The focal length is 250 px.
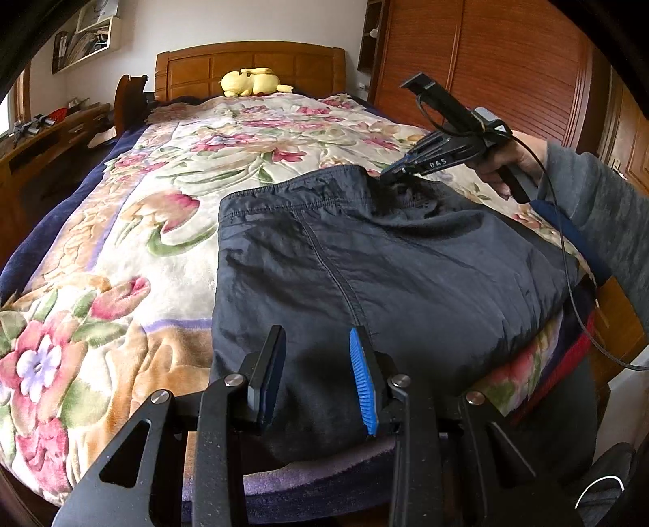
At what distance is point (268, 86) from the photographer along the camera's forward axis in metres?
1.237

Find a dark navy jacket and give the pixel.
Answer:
[406, 264]

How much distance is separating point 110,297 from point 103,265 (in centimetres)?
8.0

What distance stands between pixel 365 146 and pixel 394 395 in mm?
768

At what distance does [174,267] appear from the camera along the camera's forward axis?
0.267m

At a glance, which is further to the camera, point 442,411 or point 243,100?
point 243,100

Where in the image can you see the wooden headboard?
[247,61]

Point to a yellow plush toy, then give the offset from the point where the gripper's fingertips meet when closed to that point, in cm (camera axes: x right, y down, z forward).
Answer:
[251, 81], offset (-41.5, -121.9, 105.2)

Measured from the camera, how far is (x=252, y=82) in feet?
3.891

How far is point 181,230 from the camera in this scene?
31.6cm

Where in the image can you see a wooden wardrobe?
(507,61)

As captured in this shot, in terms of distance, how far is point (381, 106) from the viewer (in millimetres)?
1417

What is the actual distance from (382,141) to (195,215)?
0.706 metres

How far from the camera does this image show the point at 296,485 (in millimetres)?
113

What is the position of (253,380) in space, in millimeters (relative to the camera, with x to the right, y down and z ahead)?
(-21, 36, 75)

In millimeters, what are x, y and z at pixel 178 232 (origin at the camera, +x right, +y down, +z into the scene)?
(-200, -57, 314)

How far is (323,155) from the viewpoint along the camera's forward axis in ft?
1.930

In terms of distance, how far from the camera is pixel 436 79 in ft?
2.997

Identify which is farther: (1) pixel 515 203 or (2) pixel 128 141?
(2) pixel 128 141

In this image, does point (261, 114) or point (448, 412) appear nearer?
point (448, 412)

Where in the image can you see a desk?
(48, 129)

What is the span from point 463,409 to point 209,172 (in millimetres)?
558

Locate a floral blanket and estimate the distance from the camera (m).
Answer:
(122,251), 0.278 m
